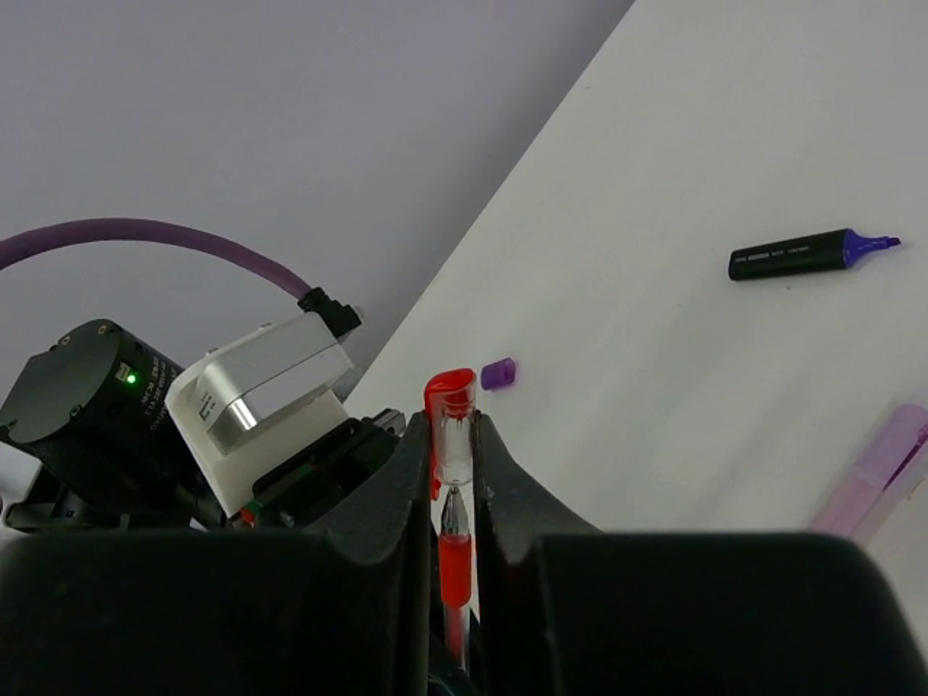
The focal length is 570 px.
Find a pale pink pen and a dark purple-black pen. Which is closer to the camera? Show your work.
Pale pink pen: at (877, 467), depth ≈ 28.5 cm
Dark purple-black pen: at (805, 258), depth ≈ 36.2 cm
Comparison: 28.5 < 36.2
Closer to the camera: pale pink pen
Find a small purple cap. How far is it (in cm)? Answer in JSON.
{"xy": [499, 373], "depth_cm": 52.4}
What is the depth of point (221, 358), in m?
0.164
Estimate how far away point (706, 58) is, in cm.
52.8
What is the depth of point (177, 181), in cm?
60.5
